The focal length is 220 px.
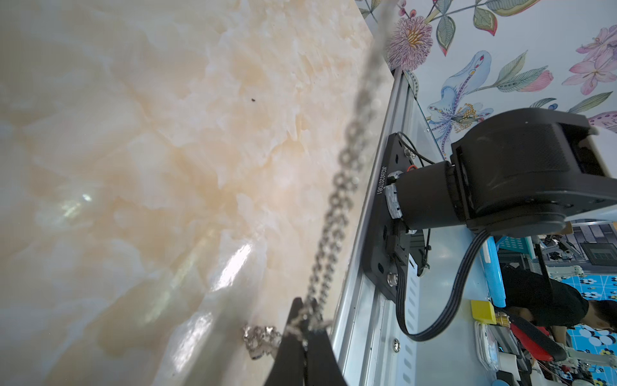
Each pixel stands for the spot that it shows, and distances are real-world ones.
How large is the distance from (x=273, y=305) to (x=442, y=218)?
17.5 cm

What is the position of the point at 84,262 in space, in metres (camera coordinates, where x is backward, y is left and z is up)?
(-0.076, 0.078, -0.025)

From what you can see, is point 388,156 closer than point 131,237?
No

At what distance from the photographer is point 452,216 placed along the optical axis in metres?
0.201

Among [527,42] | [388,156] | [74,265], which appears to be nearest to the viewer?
[74,265]

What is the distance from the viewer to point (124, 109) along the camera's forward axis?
0.094 metres

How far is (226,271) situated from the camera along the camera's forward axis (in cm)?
11.0

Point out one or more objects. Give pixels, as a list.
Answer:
- silver chain necklace (336, 187)

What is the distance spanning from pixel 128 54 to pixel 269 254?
11.6 centimetres

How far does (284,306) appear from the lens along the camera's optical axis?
0.129 metres

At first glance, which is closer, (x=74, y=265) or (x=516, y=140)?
(x=74, y=265)

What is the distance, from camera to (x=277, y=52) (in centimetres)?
17.6

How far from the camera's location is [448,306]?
0.507ft

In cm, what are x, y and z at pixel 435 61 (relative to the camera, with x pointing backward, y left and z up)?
(-41.9, -25.3, 23.0)

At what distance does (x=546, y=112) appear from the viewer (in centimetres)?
16.3

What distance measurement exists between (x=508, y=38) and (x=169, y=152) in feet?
1.736

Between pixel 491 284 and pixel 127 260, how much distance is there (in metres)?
0.754

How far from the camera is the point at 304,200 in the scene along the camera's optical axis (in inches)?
6.35
